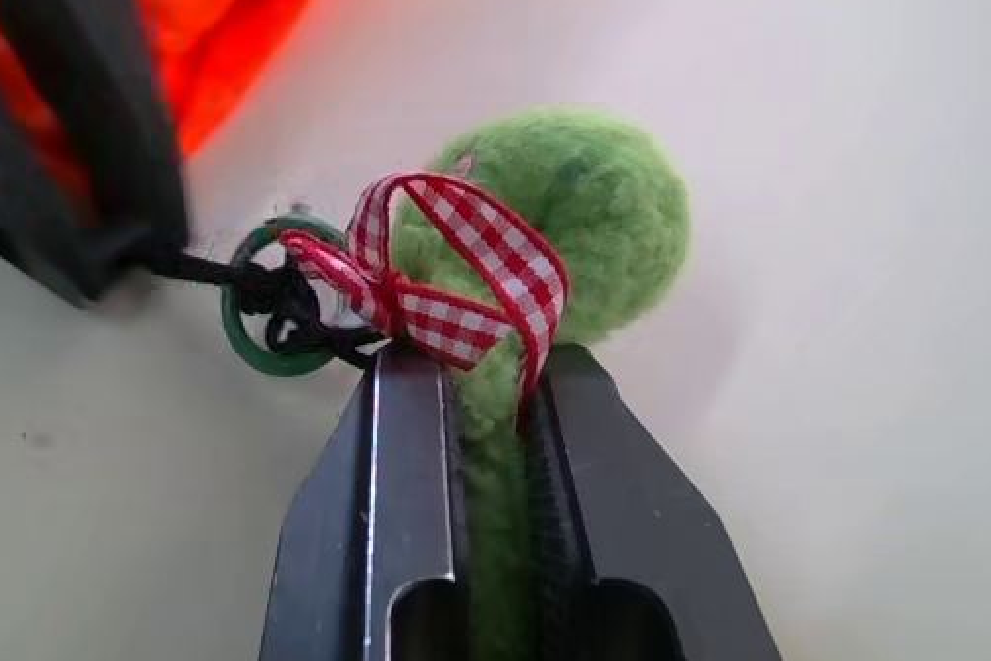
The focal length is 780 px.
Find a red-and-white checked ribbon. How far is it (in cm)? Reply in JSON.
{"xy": [452, 326], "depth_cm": 8.0}
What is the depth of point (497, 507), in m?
0.07
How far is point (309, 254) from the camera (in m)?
0.09
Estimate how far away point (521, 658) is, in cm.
6.8
